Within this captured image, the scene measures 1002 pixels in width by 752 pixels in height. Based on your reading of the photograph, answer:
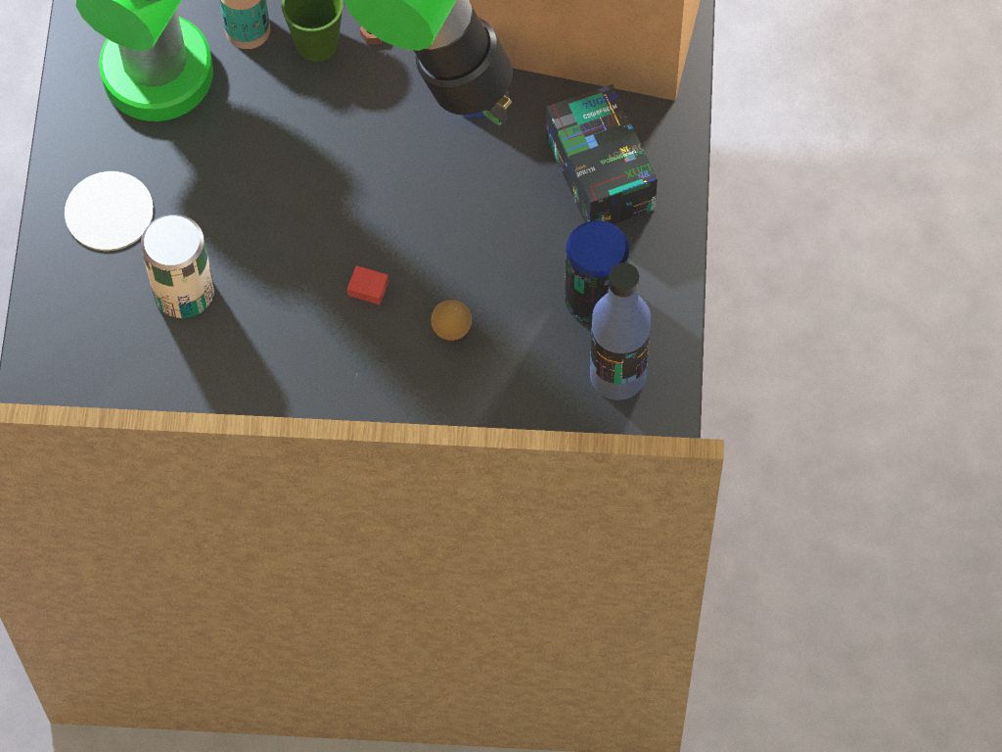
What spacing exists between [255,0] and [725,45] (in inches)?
38.08

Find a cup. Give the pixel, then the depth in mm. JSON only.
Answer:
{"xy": [314, 26], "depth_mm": 3313}

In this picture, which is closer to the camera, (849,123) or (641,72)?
(641,72)

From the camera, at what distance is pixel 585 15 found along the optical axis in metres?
3.156

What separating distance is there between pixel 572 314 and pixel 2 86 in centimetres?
117.0

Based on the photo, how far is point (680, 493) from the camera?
111.41 inches

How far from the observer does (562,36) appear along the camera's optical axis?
3.207m

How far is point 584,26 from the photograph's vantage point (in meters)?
3.178

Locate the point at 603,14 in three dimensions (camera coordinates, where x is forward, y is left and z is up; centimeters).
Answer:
(314.6, -11.0, 38.7)

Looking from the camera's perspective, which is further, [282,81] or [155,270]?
[282,81]

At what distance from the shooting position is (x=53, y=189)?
3233 millimetres

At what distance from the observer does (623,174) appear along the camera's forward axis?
3.154 metres

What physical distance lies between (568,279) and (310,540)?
39.1 centimetres

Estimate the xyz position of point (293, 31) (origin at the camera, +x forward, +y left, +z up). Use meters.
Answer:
(3.243, 0.230, 0.380)

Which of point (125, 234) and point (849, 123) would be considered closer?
point (125, 234)

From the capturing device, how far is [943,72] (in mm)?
3982

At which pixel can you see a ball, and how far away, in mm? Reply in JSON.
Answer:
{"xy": [451, 319], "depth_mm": 3115}

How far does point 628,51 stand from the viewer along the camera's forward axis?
3202 millimetres

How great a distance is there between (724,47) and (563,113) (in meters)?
0.864
